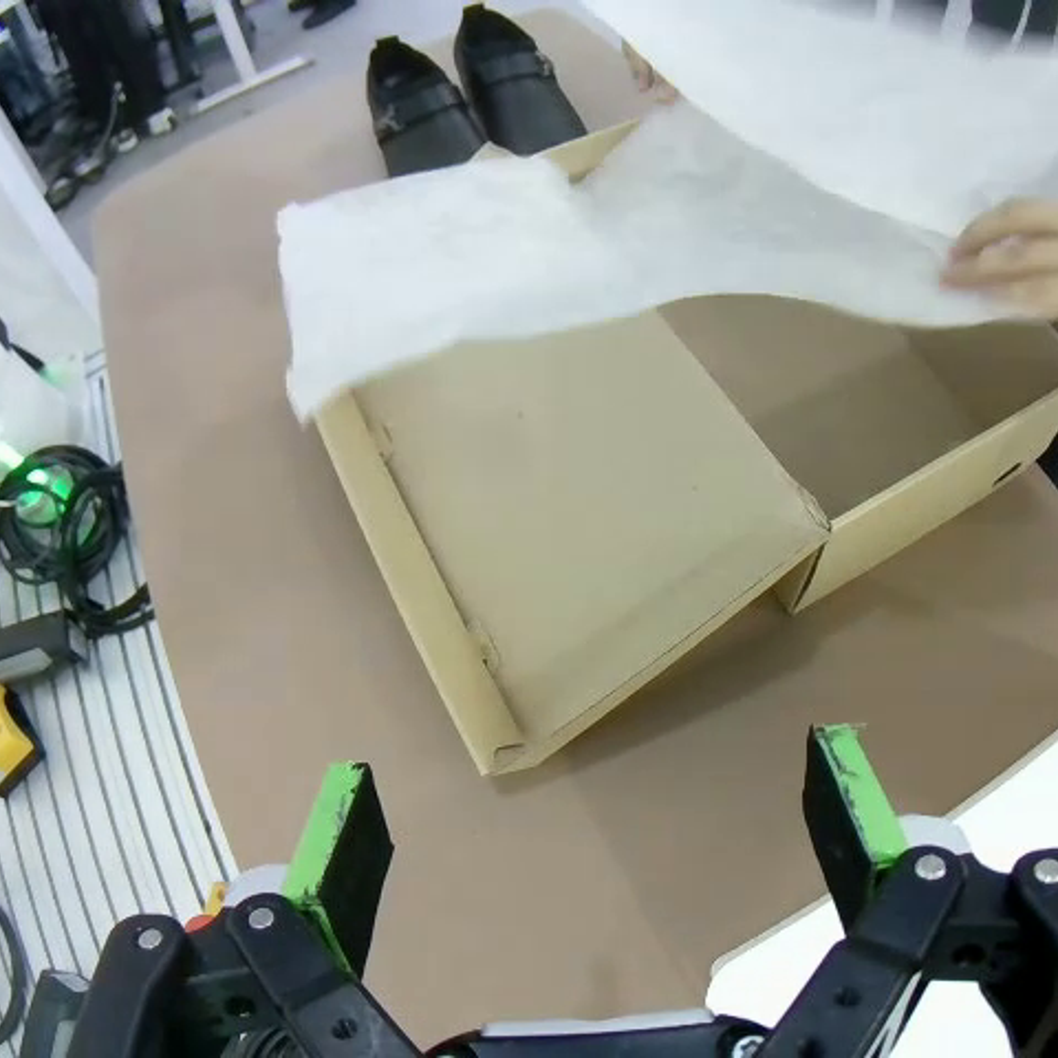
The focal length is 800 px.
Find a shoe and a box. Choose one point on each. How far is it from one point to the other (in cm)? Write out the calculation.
Shoe: at (523, 109), depth ≈ 61.2 cm
Box: at (576, 497), depth ≈ 44.2 cm
Difference across the image ≈ 35.2 cm
Depth difference = 61.2 − 44.2 = 17.0 cm
Total distance = √(difference across the image² + depth difference²) = √(35.2² + 17.0²) = 39.1 cm
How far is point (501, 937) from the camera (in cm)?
40.2
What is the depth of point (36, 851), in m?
0.546
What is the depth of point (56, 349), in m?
1.621
